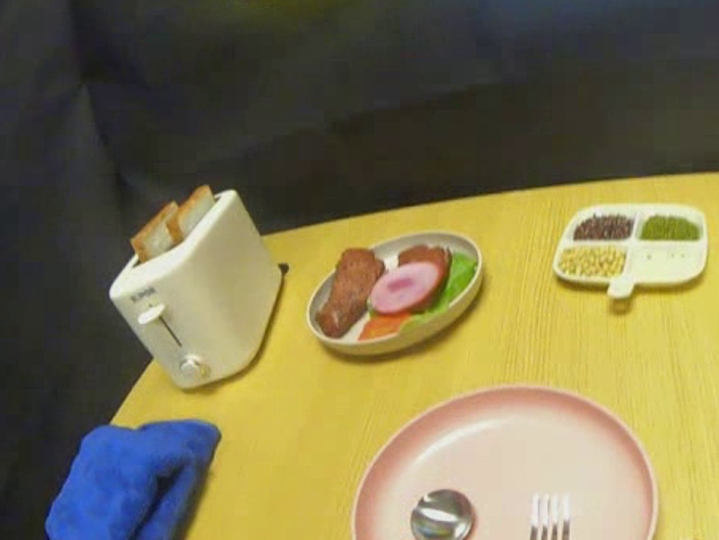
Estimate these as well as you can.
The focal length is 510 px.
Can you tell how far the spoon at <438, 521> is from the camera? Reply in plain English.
Roughly 27.4 cm.
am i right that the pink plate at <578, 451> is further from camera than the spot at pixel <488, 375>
No.
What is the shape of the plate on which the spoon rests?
The plate is round.
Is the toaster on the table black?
No, the toaster is white.
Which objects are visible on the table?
Toaster with bread, bowl of food, divided dish, cloth, plate, spoon, fork
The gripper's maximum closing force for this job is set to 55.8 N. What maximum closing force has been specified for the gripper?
The specified maximum closing force is 55.8 N.
